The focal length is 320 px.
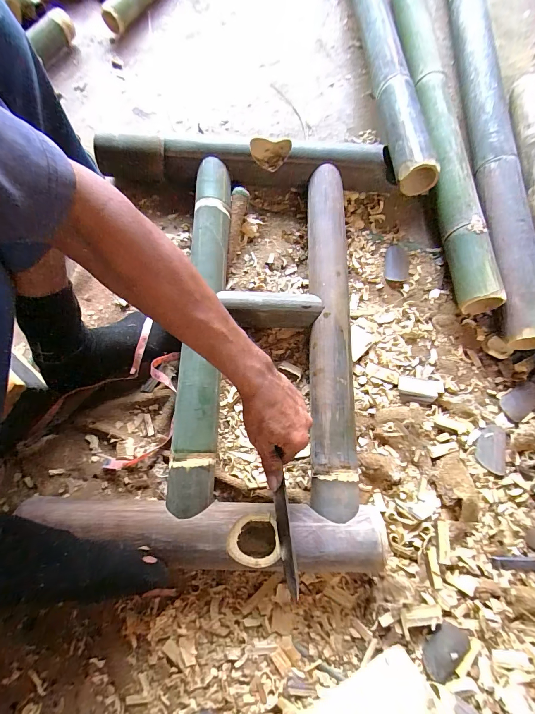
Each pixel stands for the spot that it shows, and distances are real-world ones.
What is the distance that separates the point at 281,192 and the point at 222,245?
192 millimetres

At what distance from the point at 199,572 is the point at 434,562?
0.333 meters

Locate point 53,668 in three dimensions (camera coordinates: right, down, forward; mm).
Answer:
(-284, 415, 431)

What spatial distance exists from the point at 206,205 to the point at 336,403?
1.291 ft

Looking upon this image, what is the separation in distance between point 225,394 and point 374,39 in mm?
772

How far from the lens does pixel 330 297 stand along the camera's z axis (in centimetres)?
51.2

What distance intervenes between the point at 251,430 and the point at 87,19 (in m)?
0.987

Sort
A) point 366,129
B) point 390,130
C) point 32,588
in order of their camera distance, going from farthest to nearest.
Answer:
point 366,129, point 390,130, point 32,588

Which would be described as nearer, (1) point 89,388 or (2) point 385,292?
(1) point 89,388

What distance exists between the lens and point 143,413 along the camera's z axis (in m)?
0.526

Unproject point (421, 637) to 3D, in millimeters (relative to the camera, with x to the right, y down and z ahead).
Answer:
(207, 377, 436)

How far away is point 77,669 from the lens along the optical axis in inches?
17.03

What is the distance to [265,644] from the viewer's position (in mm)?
438

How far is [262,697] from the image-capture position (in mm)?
420

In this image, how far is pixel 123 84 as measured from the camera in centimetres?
71.5

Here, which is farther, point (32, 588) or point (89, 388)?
point (89, 388)

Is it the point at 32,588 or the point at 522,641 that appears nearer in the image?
the point at 32,588

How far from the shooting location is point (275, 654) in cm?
43.7

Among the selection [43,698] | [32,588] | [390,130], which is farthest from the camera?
[390,130]

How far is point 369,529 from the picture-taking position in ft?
1.356

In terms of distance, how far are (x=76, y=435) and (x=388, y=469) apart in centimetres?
48.5

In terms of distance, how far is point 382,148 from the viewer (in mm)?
572

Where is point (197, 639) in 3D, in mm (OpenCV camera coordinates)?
(-97, 388, 445)
